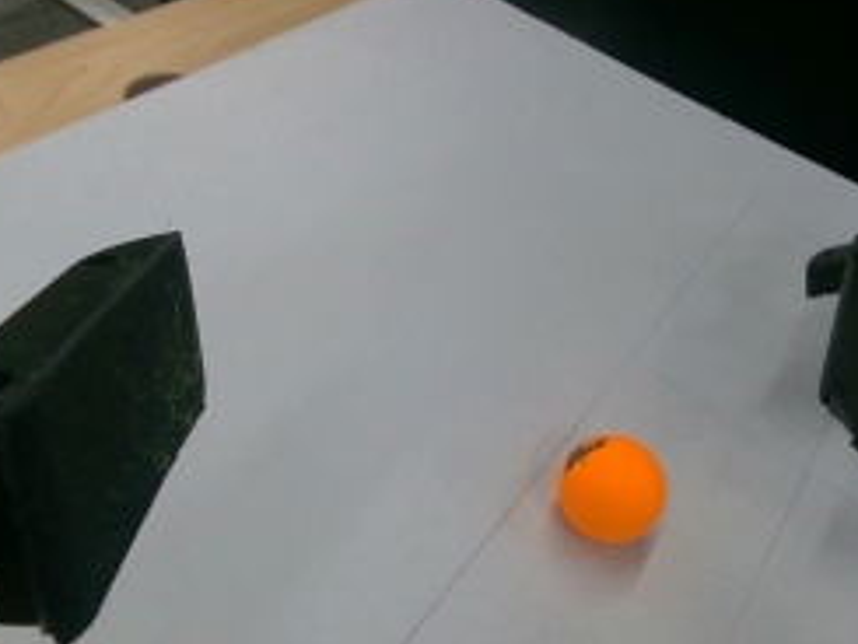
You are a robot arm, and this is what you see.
Q: What's the actual width across the orange ball, in centimeters? Use a full sentence.
A: The width across the orange ball works out to 3.8 cm.
Q: What distance separates the orange ball from the camera, in centimeters? Use a full sentence.
A: The distance between the lens and the orange ball is 26.9 cm.
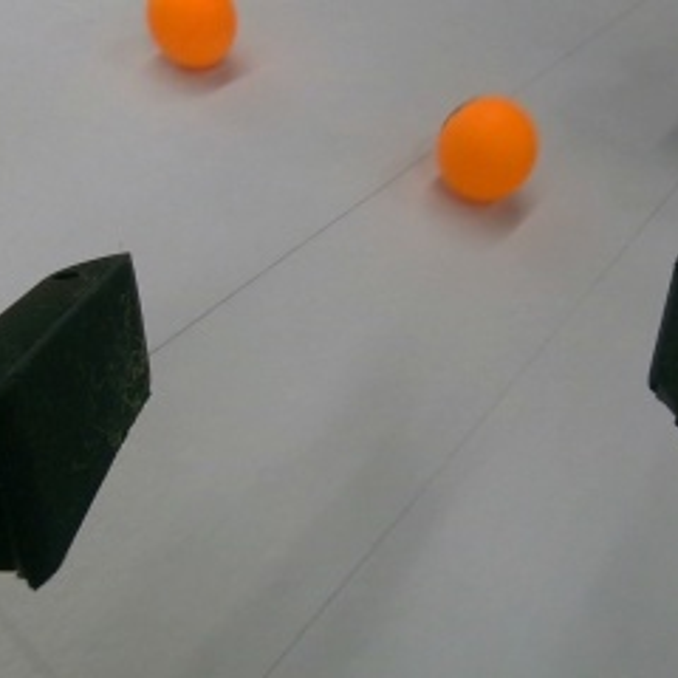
Q: What distance separates the orange ball located at column 487, row 131 from the camera, in centimeters? Use a full sentence.
A: The distance between the lens and the orange ball located at column 487, row 131 is 22.9 cm.
